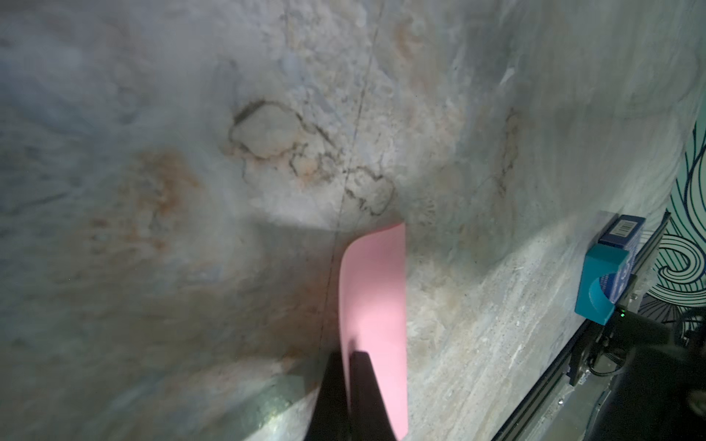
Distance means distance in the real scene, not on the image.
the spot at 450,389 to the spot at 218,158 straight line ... 180 millimeters
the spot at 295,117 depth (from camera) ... 67 millimeters
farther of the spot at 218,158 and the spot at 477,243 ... the spot at 477,243
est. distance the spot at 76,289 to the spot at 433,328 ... 134 millimeters
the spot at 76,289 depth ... 52 millimeters
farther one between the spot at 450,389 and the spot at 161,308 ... the spot at 450,389
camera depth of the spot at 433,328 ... 130 millimeters
